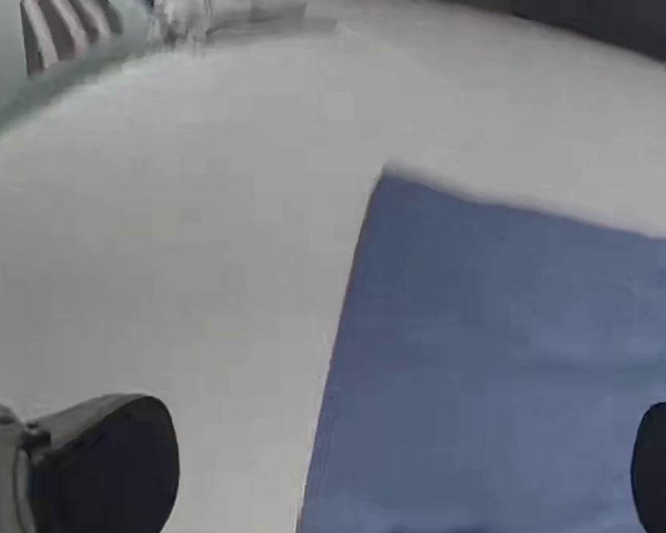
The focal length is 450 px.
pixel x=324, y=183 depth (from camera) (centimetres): 41
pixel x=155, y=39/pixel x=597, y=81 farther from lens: pixel x=597, y=81
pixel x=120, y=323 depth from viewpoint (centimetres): 28
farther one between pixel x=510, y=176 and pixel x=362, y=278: pixel x=510, y=176
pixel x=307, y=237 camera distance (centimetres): 36
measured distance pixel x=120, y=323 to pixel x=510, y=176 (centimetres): 39
